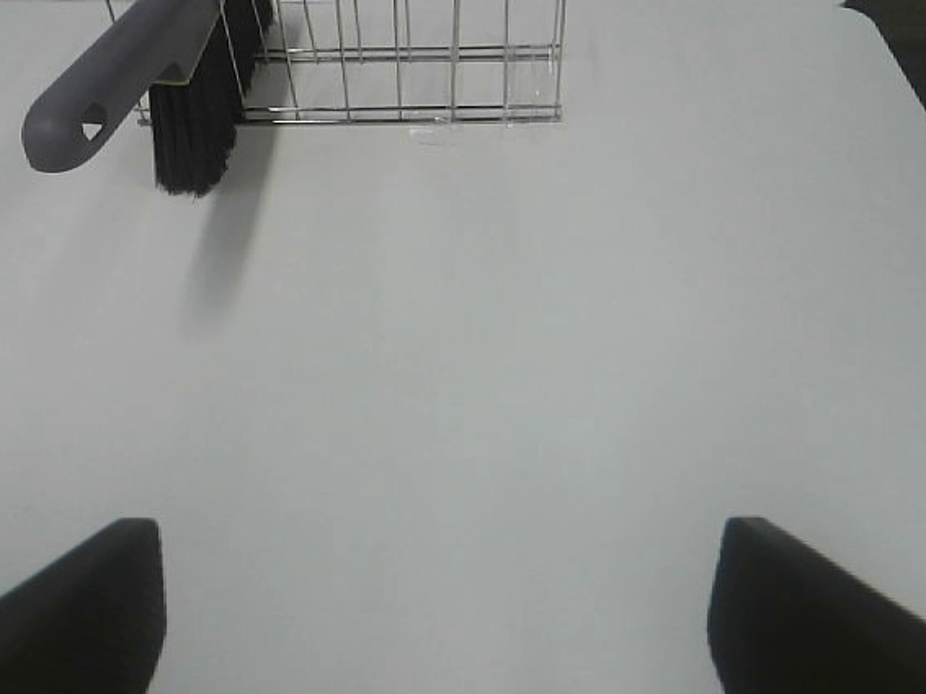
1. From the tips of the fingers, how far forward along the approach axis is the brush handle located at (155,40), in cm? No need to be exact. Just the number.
37
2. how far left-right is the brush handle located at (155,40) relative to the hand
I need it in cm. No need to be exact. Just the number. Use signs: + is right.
-14
